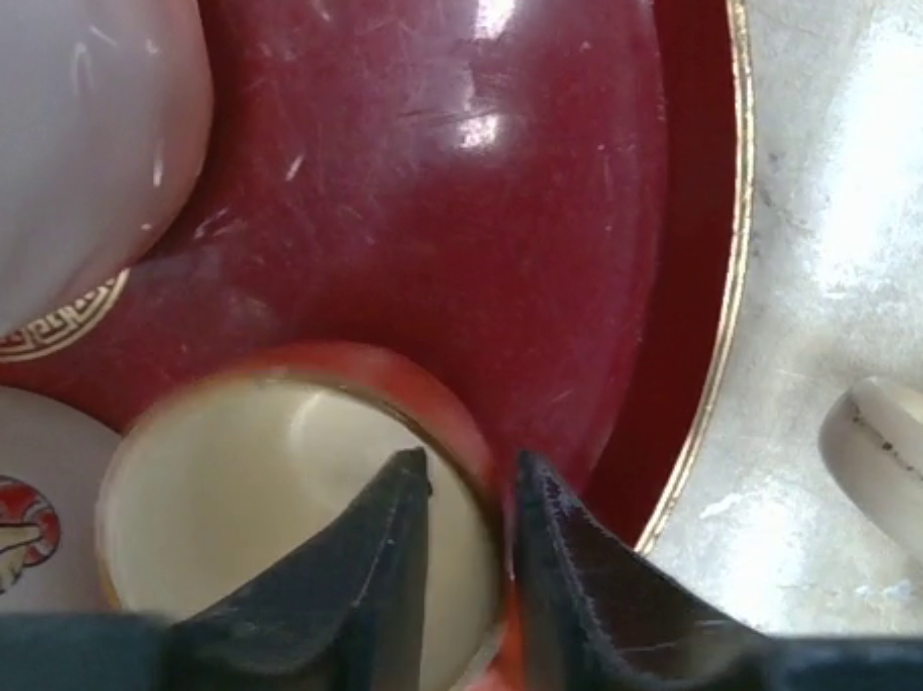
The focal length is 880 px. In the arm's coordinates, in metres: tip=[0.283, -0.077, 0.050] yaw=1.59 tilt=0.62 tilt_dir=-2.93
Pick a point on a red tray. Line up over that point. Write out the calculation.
Red tray: at (469, 211)
Where the gripper would land: (465, 520)
Gap right in the picture ~ -0.005 m
Gap up in the picture ~ 0.050 m
Picture right, in the arm's axes = (cos(yaw), sin(yaw)) = (cos(1.59), sin(1.59)) = (-0.019, 1.000)
Picture up, in the arm's axes = (-sin(yaw), cos(yaw)) = (-1.000, -0.019)
Move = gap right * picture right + gap up * picture up = -0.005 * (-0.019, 1.000) + 0.050 * (-1.000, -0.019) = (-0.050, -0.006) m
Goal = tip + move = (0.283, -0.077) + (-0.050, -0.006) = (0.233, -0.083) m
Distance to move = sqrt((-0.050)**2 + (-0.006)**2) = 0.050 m
Lined up before the move (within 0.02 m)? 0.050 >= 0.02, so no
